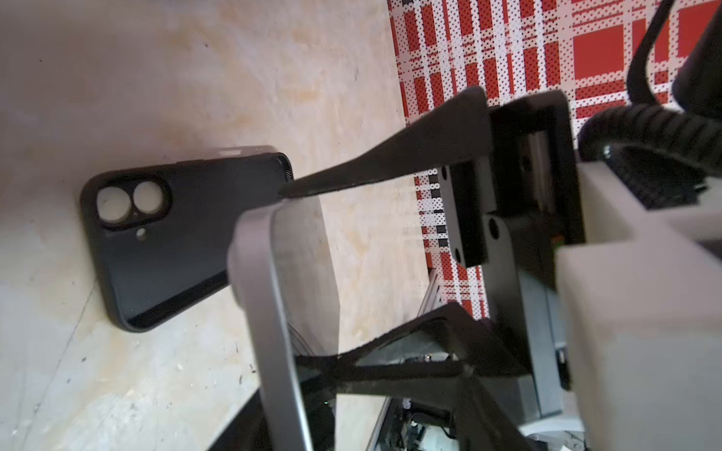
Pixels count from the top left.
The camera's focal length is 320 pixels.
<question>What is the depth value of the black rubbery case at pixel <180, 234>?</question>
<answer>Close to 18.9 centimetres.</answer>
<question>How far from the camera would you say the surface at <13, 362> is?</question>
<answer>Looks like 12.8 centimetres.</answer>
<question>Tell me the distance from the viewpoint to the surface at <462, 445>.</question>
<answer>Looks like 9.0 centimetres.</answer>
